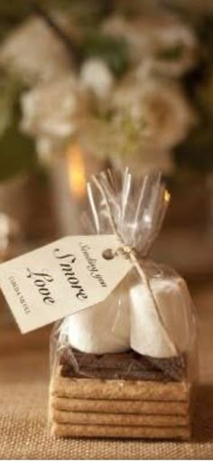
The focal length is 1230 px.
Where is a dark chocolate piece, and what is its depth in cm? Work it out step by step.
Position in the image: (121, 366)
Opposite edges: (60, 363), (184, 370)
Size in the image = √((184 − 60)² + (370 − 363)²) = 124 px
Real size ≈ 5.8 cm
Depth = focal length × real size / size in the image = 1230 × 5.8 / 124 = 57.5 cm
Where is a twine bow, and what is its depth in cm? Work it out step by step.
Position in the image: (135, 264)
Opposite edges: (92, 175), (177, 354)
Size in the image = √((177 − 92)² + (354 − 175)²) = 198 px
Real size ≈ 9.4 cm
Depth = focal length × real size / size in the image = 1230 × 9.4 / 198 = 58.4 cm
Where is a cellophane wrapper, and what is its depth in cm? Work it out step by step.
Position in the image: (132, 301)
Opposite edges: (126, 169), (128, 379)
Size in the image = √((128 − 126)² + (379 − 169)²) = 210 px
Real size ≈ 9.7 cm
Depth = focal length × real size / size in the image = 1230 × 9.7 / 210 = 56.8 cm
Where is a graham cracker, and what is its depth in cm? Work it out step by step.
Position in the image: (120, 430)
Opposite edges: (51, 430), (189, 432)
Size in the image = √((189 − 51)² + (432 − 430)²) = 138 px
Real size ≈ 6.4 cm
Depth = focal length × real size / size in the image = 1230 × 6.4 / 138 = 57.0 cm
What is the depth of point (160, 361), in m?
0.563
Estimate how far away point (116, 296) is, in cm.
57.1
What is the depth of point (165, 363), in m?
0.563
